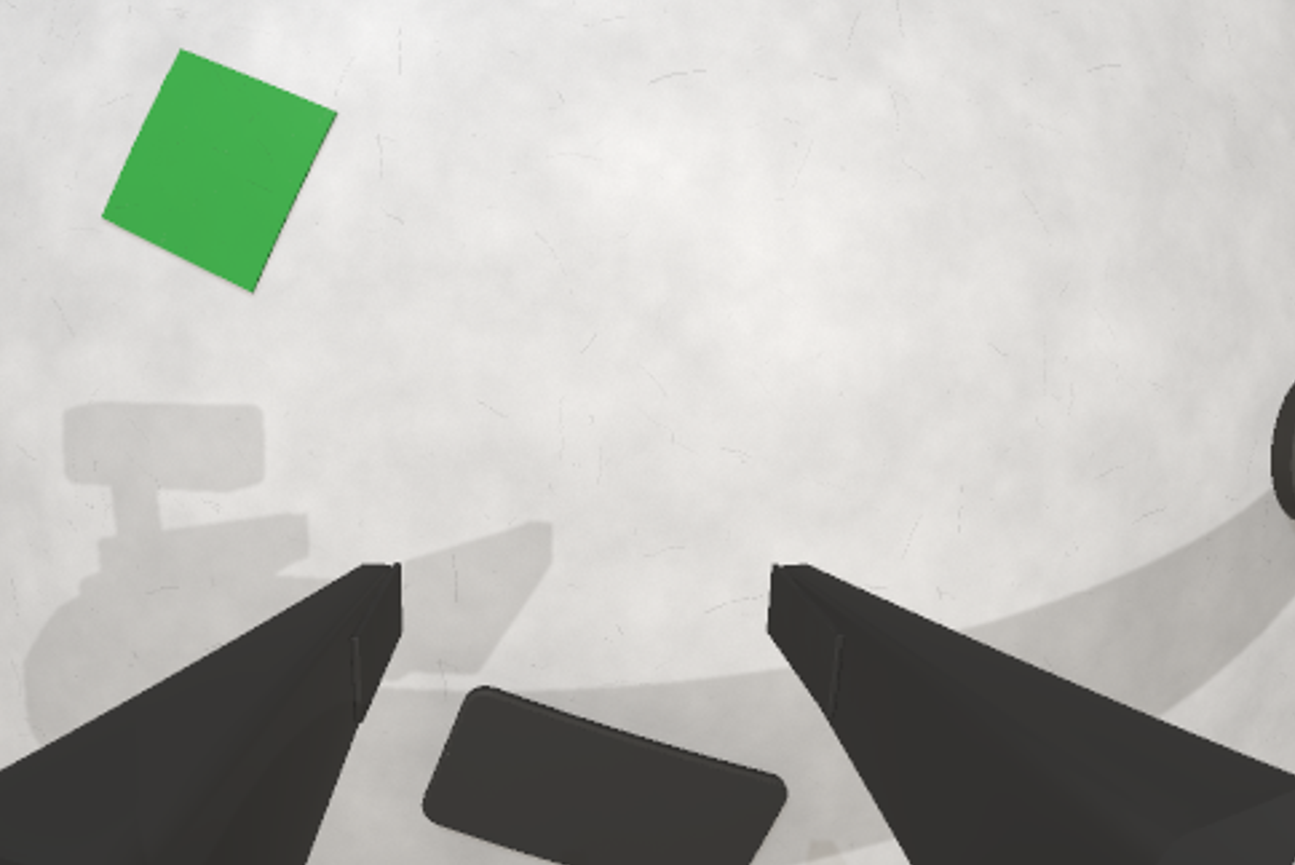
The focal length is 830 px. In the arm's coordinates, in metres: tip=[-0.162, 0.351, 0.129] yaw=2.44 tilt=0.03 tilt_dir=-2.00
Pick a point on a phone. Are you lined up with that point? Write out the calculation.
Phone: at (600, 796)
Spot straight below the gripper: (569, 474)
Error right in the image ≈ 0.016 m
Error up in the image ≈ -0.146 m
Image right, in the arm's axes = (cos(yaw), sin(yaw)) = (cos(2.44), sin(2.44)) = (-0.764, 0.645)
Image up, in the arm's axes = (-sin(yaw), cos(yaw)) = (-0.645, -0.764)
Move = error right × image right + error up × image up = 0.016 × (-0.764, 0.645) + (-0.146) × (-0.645, -0.764) = (0.082, 0.122) m
Target = tip + move = (-0.162, 0.351) + (0.082, 0.122) = (-0.080, 0.473) m
Length of the move = √(0.082² + 0.122²) = 0.147 m
Lined up (within 0.02 m)? 0.147 ≥ 0.02, so no
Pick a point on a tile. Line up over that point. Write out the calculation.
Tile: at (218, 167)
Spot straight below the gripper: (569, 474)
Error right in the image ≈ -0.152 m
Error up in the image ≈ 0.128 m
Image right, in the arm's axes = (cos(yaw), sin(yaw)) = (cos(2.44), sin(2.44)) = (-0.764, 0.645)
Image up, in the arm's axes = (-sin(yaw), cos(yaw)) = (-0.645, -0.764)
Move = error right × image right + error up × image up = -0.152 × (-0.764, 0.645) + 0.128 × (-0.645, -0.764) = (0.034, -0.196) m
Target = tip + move = (-0.162, 0.351) + (0.034, -0.196) = (-0.128, 0.155) m
Length of the move = √(0.034² + (-0.196)²) = 0.199 m
Lined up to begin with (within 0.02 m)? 0.199 ≥ 0.02, so no
